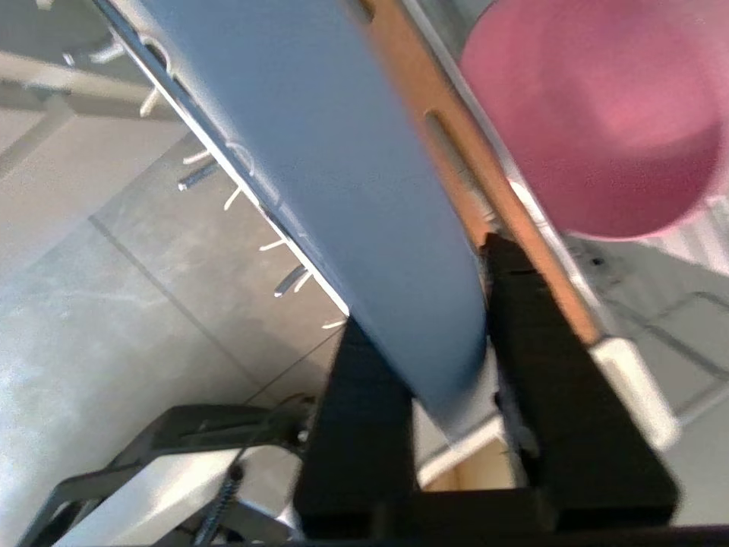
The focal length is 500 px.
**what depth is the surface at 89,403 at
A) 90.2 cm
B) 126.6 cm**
A

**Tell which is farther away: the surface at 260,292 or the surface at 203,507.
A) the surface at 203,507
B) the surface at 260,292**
B

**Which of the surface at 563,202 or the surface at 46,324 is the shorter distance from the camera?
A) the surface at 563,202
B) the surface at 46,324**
A

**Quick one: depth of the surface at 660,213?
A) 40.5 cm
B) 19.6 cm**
B

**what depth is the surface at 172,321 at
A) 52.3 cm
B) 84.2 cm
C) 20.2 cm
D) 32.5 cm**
B

